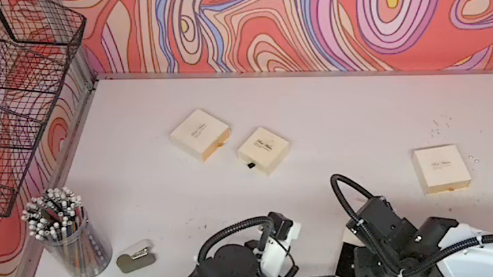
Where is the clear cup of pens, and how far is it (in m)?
(59, 220), 0.776 m
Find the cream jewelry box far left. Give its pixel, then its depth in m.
(202, 133), 1.065 m
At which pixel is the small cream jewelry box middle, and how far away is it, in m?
(263, 149), 1.043 m
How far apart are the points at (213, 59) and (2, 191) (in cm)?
64.9
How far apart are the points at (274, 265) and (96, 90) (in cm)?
74.2
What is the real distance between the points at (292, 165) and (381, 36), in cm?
38.5
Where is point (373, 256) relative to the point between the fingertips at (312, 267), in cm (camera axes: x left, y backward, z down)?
-10.0, -1.3, -1.5
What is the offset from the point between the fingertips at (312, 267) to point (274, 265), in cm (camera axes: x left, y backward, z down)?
5.5, 9.4, -3.1
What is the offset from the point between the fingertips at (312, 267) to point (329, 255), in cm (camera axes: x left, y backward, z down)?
-3.3, -12.8, 1.5
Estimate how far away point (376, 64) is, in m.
1.25
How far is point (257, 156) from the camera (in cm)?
103.0
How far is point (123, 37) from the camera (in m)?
1.17
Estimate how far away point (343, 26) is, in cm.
116.4
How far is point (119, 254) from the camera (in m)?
0.91
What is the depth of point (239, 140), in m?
1.07
